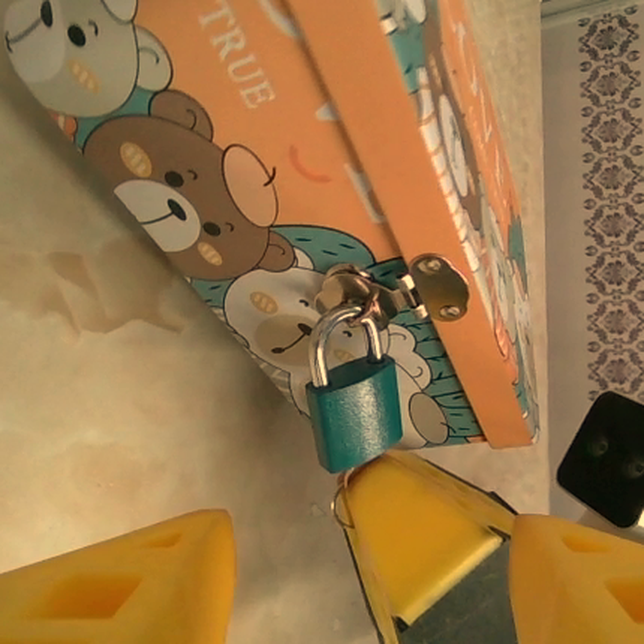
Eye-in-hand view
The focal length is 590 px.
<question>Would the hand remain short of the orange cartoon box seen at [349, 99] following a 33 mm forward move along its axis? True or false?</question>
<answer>True.</answer>
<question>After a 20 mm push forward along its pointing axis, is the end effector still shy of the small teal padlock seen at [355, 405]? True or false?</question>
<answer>True.</answer>
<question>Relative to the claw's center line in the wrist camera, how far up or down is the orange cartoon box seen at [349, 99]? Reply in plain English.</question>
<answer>In tool coordinates, the vertical delta from the gripper's pointing axis to the orange cartoon box seen at [349, 99] is 62 mm up.</answer>
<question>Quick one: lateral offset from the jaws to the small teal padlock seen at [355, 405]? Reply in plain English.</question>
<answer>Compared with the fingertips, the small teal padlock seen at [355, 405] sits off to the side by 4 mm to the left.</answer>
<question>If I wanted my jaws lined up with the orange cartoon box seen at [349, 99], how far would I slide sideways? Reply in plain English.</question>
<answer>The lateral shift required before the jaws line up with the orange cartoon box seen at [349, 99] is 5 mm to the left.</answer>
